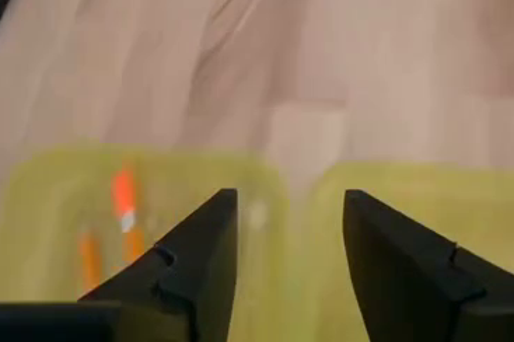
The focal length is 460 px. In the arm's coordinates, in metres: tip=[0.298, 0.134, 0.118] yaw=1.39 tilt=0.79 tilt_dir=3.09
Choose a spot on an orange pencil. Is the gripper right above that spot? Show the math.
Orange pencil: at (123, 184)
Spot straight below the gripper: (307, 272)
Error right in the image ~ -0.099 m
Error up in the image ~ 0.049 m
Image right, in the arm's axes = (cos(yaw), sin(yaw)) = (cos(1.39), sin(1.39)) = (0.180, 0.984)
Image up, in the arm's axes = (-sin(yaw), cos(yaw)) = (-0.984, 0.180)
Move = error right * image right + error up * image up = -0.099 * (0.180, 0.984) + 0.049 * (-0.984, 0.180) = (-0.066, -0.089) m
Goal = tip + move = (0.298, 0.134) + (-0.066, -0.089) = (0.232, 0.045) m
Distance to move = sqrt((-0.066)**2 + (-0.089)**2) = 0.111 m
Lined up (within 0.02 m)? 0.111 >= 0.02, so no
